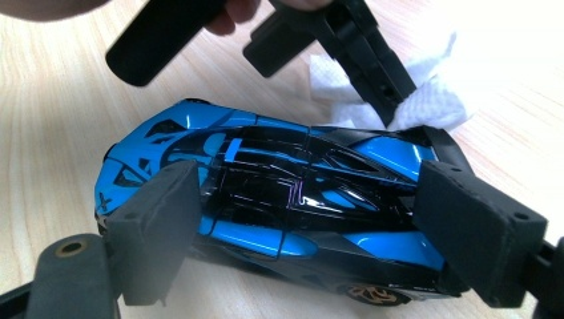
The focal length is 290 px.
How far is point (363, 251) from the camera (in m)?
0.09
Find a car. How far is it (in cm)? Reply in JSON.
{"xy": [307, 189], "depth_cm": 10.0}
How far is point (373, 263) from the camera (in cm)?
9.0
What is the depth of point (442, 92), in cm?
11.6
